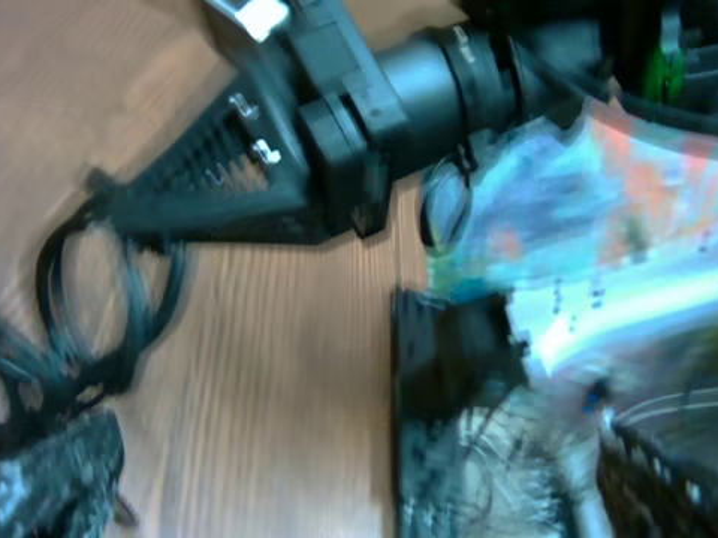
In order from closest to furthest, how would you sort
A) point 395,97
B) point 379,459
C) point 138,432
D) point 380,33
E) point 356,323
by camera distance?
point 395,97 < point 138,432 < point 379,459 < point 356,323 < point 380,33

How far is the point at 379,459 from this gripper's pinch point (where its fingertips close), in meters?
0.398

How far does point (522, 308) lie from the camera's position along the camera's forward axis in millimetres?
389

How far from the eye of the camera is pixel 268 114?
0.174 meters

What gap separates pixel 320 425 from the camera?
45.8cm

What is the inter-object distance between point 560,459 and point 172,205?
175.3 centimetres

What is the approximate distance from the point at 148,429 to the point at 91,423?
0.342 m

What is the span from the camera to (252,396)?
44.4cm

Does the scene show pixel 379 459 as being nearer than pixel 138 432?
No

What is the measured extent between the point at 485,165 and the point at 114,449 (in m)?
0.160

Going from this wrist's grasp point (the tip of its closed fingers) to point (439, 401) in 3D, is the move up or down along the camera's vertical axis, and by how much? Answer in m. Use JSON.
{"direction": "down", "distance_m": 0.083}

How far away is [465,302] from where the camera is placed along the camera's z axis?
42.1 cm

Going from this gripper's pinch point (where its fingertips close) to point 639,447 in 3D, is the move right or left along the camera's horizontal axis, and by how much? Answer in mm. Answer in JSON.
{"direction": "right", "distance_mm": 48}

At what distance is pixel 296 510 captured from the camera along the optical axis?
0.402 meters

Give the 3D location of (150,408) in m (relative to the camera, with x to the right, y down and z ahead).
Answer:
(-0.170, 0.114, 0.399)

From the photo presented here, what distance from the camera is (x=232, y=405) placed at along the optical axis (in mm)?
431

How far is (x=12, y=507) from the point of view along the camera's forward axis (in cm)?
6.6

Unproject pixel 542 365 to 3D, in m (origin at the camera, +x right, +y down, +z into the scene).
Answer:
(0.140, 0.074, 0.368)

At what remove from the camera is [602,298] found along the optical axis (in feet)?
1.210

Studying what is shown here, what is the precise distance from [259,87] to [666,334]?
0.343 meters

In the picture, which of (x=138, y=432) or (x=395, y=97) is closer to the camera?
(x=395, y=97)

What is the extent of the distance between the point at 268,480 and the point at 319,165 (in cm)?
32.9

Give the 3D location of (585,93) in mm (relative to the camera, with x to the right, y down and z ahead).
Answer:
(89, -69, 189)

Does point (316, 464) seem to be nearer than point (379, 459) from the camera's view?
Yes

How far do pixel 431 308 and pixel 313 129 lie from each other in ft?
1.480

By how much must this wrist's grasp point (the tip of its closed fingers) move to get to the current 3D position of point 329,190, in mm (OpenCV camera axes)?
(-11, -60, 67)

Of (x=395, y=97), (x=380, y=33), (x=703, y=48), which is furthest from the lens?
(x=380, y=33)
